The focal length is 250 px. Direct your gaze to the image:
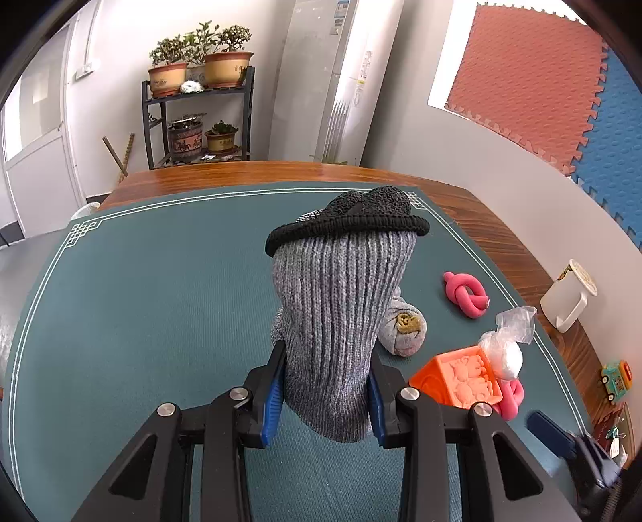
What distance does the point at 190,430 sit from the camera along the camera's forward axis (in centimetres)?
6.1

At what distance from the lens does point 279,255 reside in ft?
0.26

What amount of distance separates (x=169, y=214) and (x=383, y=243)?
1.220 feet

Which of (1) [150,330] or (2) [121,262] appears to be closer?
(1) [150,330]

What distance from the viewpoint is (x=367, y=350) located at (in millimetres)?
83

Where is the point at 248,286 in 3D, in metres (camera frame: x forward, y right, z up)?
(0.248, -0.079, -0.004)

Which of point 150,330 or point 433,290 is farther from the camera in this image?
point 433,290

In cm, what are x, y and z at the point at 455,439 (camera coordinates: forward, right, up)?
(6.2, 4.4, -5.3)

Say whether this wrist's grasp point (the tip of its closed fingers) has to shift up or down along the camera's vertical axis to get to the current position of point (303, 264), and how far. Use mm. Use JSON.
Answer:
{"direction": "up", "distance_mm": 40}

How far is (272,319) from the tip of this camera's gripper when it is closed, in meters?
0.11

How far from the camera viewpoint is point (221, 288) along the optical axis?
0.792 feet

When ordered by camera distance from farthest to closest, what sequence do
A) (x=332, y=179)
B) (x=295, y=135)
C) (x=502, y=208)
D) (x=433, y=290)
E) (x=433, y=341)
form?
(x=295, y=135), (x=502, y=208), (x=332, y=179), (x=433, y=290), (x=433, y=341)

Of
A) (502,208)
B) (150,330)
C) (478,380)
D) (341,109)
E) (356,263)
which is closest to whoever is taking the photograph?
(356,263)

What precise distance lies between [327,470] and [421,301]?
0.21m

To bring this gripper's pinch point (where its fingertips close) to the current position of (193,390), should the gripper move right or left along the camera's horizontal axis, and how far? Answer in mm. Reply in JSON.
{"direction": "left", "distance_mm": 105}

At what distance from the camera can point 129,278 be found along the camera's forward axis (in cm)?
22.5

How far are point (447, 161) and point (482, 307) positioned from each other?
71.7 cm

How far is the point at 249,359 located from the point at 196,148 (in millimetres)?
1336

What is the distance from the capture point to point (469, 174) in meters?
0.65

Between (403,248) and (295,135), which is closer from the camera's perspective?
(403,248)

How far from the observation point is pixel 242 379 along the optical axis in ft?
0.59

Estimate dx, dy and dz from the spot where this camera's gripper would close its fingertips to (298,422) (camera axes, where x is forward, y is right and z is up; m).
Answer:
(0.034, -0.020, -0.071)

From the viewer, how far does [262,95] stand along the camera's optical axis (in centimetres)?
110.4

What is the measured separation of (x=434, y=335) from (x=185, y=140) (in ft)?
4.53

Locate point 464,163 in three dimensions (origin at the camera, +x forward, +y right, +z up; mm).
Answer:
(657, 465, 396)

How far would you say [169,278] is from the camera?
0.24 meters

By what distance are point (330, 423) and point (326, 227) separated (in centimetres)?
7.5
